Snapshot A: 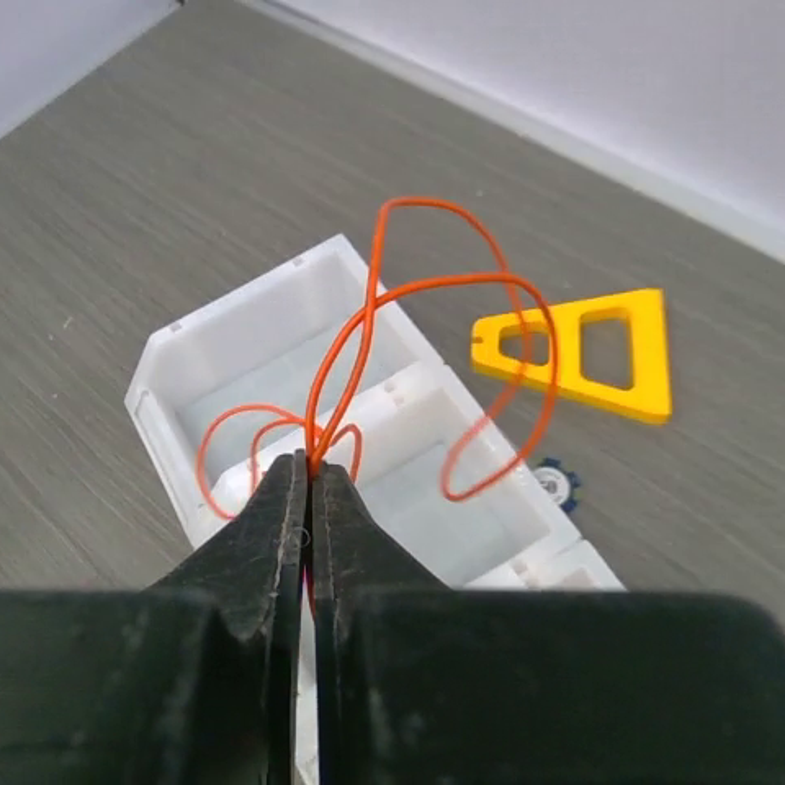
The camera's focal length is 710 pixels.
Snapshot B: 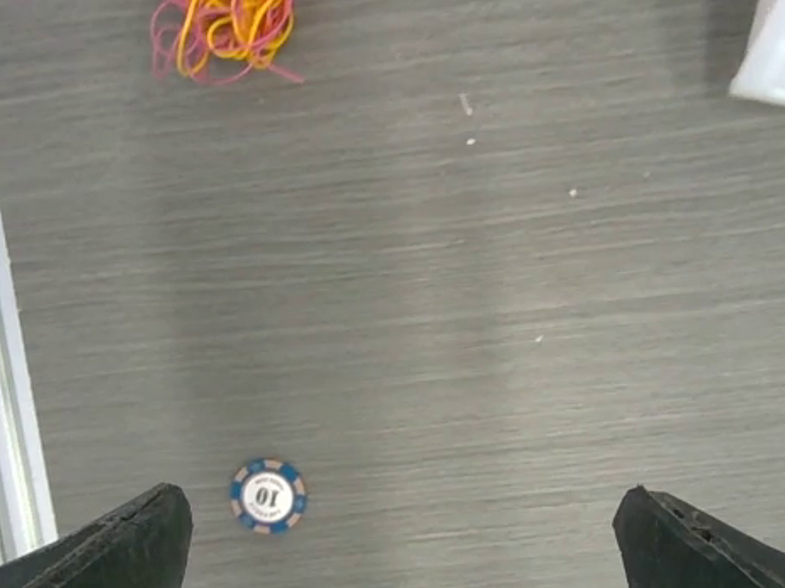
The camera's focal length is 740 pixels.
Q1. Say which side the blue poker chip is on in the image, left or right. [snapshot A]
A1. Right

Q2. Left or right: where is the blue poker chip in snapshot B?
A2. Left

